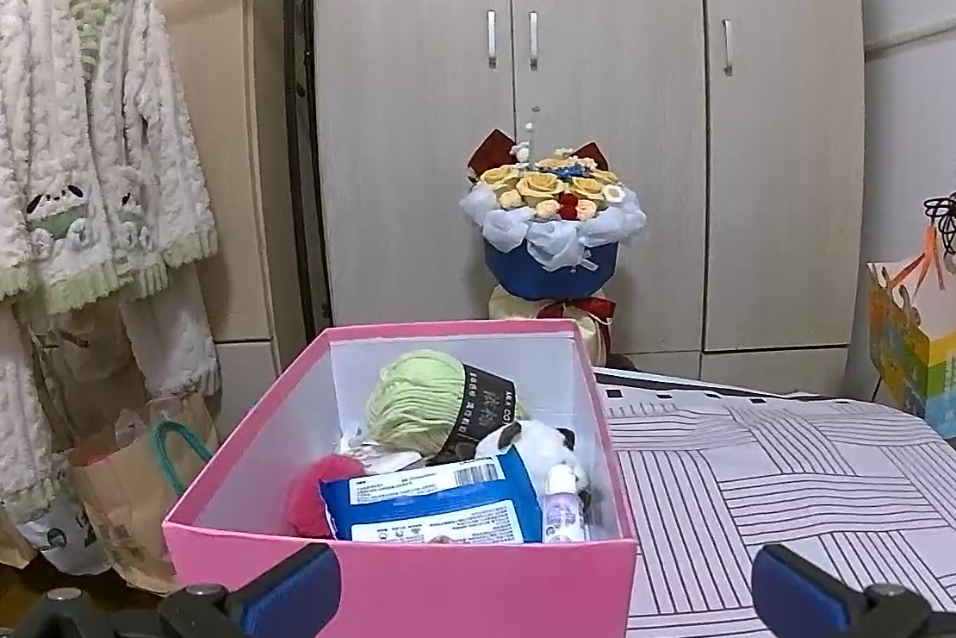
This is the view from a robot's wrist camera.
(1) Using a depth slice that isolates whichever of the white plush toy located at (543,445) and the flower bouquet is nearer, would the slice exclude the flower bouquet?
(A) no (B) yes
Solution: (B) yes
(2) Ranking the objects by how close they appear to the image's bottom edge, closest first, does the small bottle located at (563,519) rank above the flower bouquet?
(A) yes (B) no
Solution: (A) yes
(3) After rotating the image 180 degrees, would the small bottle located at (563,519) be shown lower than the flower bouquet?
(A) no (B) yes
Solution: (A) no
